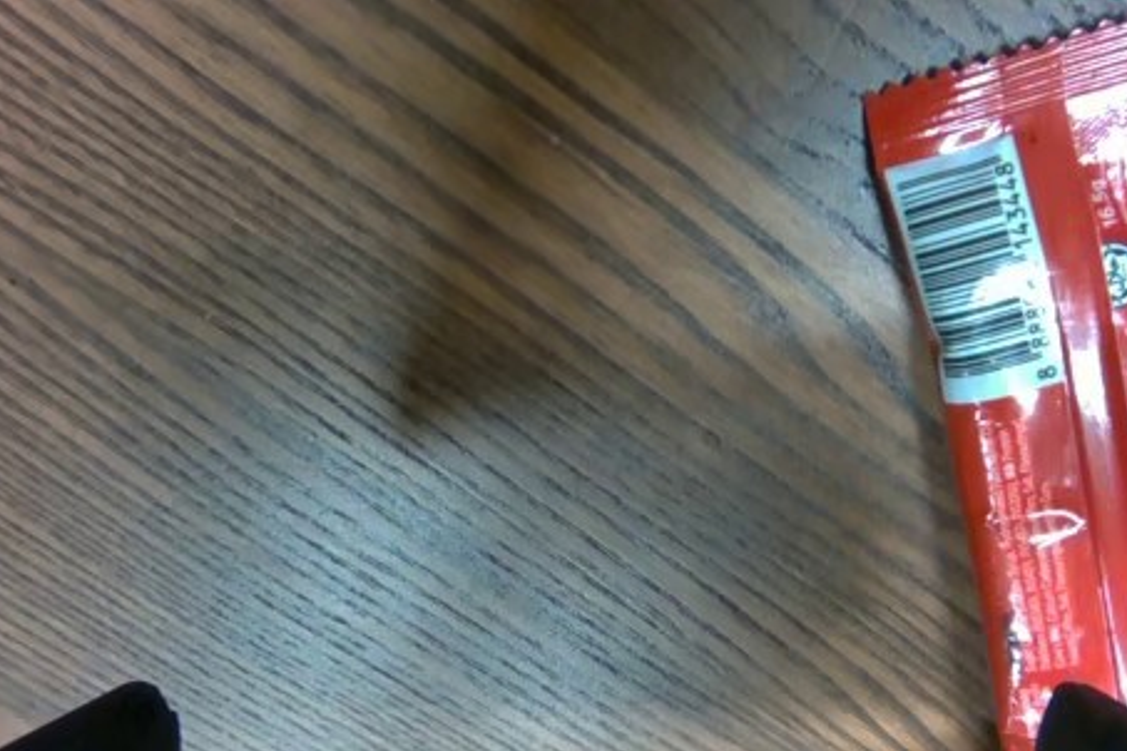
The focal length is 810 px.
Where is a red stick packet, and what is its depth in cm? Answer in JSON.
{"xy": [1018, 145], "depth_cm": 10.1}
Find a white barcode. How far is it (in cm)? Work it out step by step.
Location: (964, 205)
Opposite edges: (948, 154), (1013, 394)
Span in the image = sqrt((1013 - 948)^2 + (394 - 154)^2) = 249 px
Actual span ≈ 3.3 cm
Distance = focal length * actual span / span in the image = 810 * 3.3 / 249 = 10.7 cm
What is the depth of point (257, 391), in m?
0.127
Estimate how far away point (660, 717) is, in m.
0.144
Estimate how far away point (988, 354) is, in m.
0.107
